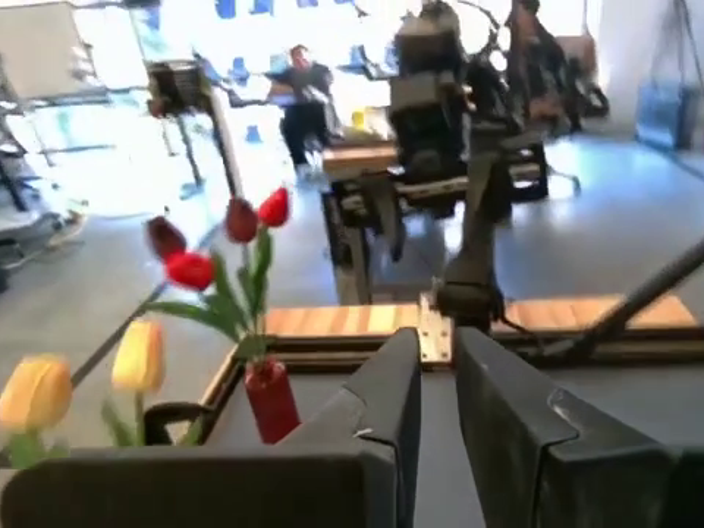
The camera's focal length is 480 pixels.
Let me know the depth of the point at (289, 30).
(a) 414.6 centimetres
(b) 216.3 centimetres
(a) 414.6 centimetres
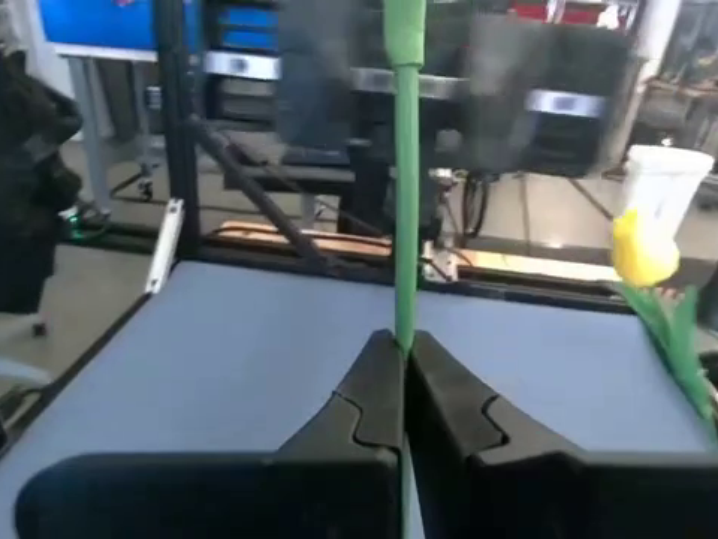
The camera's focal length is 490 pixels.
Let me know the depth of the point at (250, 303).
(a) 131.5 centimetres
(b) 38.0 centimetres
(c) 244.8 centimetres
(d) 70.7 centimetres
(d) 70.7 centimetres
